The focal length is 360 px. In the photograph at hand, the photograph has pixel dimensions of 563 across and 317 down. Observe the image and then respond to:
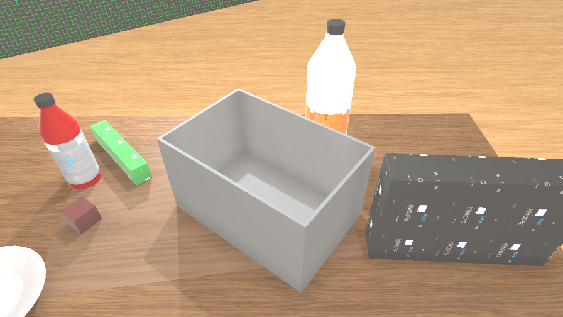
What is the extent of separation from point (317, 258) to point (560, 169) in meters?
0.37

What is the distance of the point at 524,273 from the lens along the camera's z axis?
1.968 ft

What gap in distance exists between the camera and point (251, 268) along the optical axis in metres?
0.61

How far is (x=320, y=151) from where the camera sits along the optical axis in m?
0.66

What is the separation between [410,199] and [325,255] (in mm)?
176

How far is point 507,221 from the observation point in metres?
0.54

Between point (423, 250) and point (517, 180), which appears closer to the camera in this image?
point (517, 180)

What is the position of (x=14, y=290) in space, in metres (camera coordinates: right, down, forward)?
(-0.427, 0.211, 0.575)

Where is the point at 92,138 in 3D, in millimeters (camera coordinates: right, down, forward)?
(-457, -49, 872)

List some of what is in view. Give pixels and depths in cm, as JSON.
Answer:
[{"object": "bottle", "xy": [331, 80], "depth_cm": 62.5}, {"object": "box", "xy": [121, 152], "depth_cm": 76.6}, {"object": "block", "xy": [81, 215], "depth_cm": 64.6}]

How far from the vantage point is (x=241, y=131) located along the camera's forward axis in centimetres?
77.6

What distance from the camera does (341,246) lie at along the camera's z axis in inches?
25.22

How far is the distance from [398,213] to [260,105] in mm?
323

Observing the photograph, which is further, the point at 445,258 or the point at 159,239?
the point at 159,239

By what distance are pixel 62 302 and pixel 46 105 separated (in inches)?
13.12

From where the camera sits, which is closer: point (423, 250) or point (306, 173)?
point (423, 250)

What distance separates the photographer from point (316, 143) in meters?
0.65

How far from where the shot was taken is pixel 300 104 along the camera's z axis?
8.529 ft
